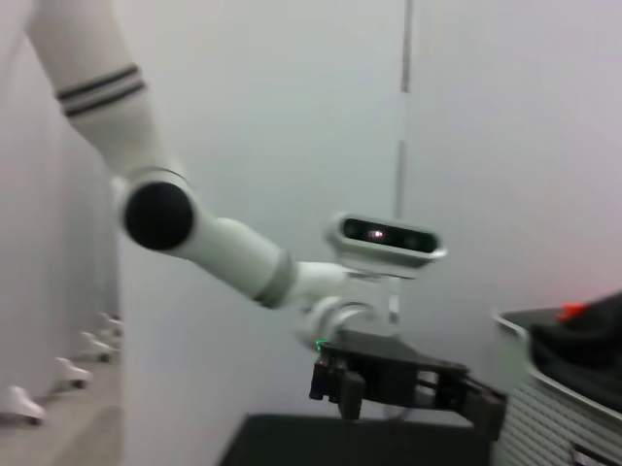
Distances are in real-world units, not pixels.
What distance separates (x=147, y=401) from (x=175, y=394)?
39mm

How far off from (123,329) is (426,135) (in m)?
0.459

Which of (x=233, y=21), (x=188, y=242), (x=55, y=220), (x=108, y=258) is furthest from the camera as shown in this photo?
(x=108, y=258)

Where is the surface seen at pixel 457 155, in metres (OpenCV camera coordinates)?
(0.171, -0.097, 0.721)

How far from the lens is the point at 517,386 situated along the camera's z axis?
58.1 centimetres

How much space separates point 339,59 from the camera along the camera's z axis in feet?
2.310

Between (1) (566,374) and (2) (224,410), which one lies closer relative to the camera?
(1) (566,374)

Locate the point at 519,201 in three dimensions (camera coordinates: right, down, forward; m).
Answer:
(0.249, -0.042, 0.730)

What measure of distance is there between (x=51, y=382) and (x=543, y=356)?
2.246 m

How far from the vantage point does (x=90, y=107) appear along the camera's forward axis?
16.46 inches

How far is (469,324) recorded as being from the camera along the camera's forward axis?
758 mm

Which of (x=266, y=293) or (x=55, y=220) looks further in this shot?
(x=55, y=220)

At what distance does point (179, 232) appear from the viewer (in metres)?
0.449

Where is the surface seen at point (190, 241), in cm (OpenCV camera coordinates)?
(-9.9, 0.5, 46.0)

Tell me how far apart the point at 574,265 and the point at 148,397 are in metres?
0.573

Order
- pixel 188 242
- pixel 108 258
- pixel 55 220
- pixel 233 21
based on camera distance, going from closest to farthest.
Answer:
pixel 188 242 → pixel 233 21 → pixel 55 220 → pixel 108 258

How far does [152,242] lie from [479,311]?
46.2 cm

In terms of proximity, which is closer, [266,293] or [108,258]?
[266,293]

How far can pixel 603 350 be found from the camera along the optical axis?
0.535 metres

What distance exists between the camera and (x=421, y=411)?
78.2 cm

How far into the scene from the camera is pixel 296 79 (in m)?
0.708

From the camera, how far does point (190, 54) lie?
0.704 m

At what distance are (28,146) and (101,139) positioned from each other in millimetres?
1853
